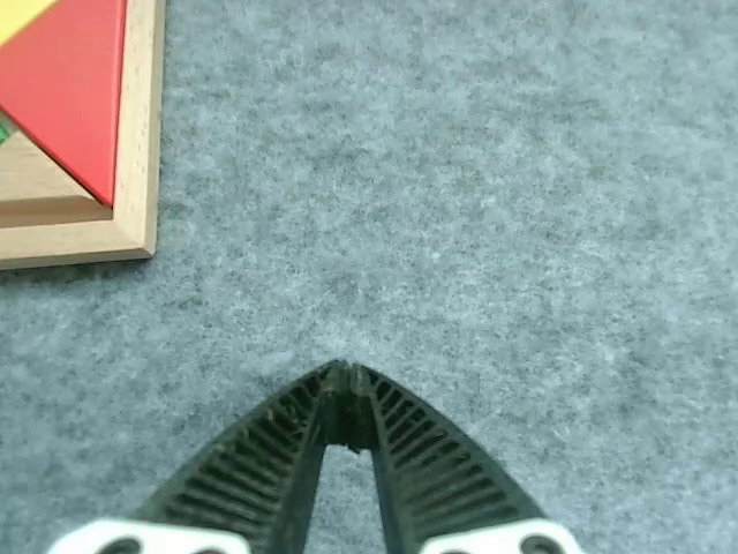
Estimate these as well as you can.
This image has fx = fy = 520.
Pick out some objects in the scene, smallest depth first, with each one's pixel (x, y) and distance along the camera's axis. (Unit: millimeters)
- wooden tangram tray: [81, 80], 164 mm
- red triangle block: [60, 76], 164 mm

